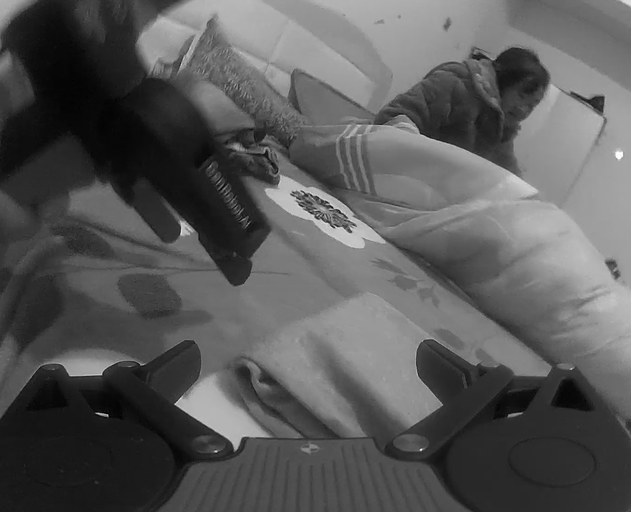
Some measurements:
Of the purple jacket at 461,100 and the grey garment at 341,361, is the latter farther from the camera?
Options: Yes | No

No

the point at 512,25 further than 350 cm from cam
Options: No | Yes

No

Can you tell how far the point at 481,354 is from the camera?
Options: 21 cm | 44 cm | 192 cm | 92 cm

44 cm

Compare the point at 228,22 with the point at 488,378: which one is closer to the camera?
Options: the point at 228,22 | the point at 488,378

the point at 488,378

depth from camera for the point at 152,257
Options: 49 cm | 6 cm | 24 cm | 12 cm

24 cm

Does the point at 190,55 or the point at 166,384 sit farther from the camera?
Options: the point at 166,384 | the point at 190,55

the point at 190,55

